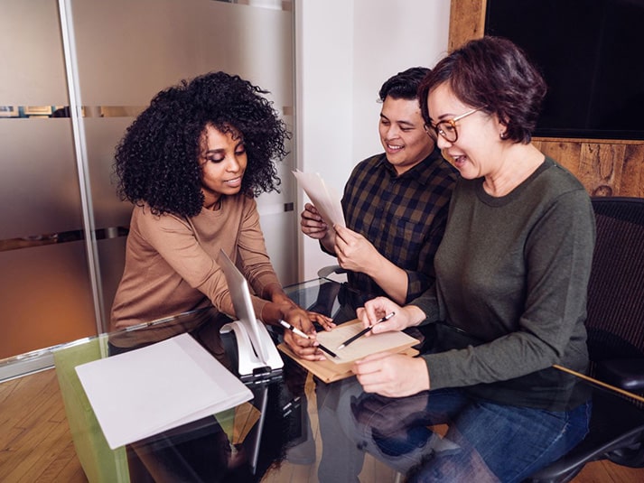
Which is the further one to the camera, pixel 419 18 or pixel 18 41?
pixel 419 18

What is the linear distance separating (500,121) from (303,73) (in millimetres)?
1944

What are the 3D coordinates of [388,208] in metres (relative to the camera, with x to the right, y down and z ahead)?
(0.23, -0.12, 1.80)

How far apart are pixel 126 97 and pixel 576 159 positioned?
1.99 meters

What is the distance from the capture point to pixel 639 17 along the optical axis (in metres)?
1.73

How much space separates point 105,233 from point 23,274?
1.30ft

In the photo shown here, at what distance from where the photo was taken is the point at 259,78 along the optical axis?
111 inches

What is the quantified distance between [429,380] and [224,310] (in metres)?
0.64

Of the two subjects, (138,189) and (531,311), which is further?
(138,189)

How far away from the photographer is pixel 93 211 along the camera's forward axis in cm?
244

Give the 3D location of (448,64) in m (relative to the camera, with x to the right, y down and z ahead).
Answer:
(0.28, -0.39, 1.14)

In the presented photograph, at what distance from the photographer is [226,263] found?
1095 mm

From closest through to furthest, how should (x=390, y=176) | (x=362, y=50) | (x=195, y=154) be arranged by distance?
(x=195, y=154) → (x=390, y=176) → (x=362, y=50)

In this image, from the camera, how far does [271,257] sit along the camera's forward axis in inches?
121

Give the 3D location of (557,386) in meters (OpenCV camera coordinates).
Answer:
(0.49, 0.30, 1.07)

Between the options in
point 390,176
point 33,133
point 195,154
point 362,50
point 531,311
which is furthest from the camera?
point 362,50

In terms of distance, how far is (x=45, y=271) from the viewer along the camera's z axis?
238 centimetres

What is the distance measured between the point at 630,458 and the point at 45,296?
2365mm

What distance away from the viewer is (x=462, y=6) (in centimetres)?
228

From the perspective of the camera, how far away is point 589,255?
102cm

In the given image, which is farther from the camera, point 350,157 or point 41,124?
point 350,157

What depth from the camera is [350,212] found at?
2002 mm

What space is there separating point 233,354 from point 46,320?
64.0 inches
